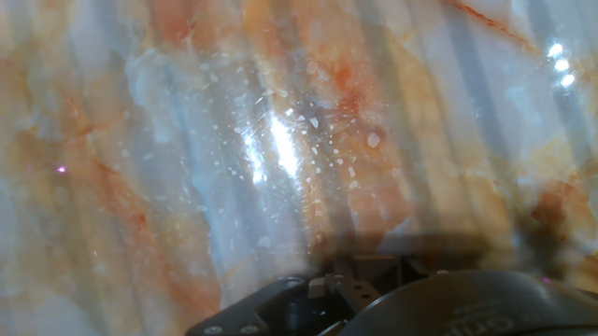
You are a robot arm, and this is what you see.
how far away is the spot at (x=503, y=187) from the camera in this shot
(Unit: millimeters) Estimated at 227 millimeters.
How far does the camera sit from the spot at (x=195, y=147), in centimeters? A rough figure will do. About 23 centimeters.
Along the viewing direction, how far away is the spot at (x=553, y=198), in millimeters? That's 227 millimeters.
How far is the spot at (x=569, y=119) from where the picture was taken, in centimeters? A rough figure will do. It's 23 centimeters away.
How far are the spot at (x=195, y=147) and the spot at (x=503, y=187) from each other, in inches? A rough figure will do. Best guess: 7 inches.
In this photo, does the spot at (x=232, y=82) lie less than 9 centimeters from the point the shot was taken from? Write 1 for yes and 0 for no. 0
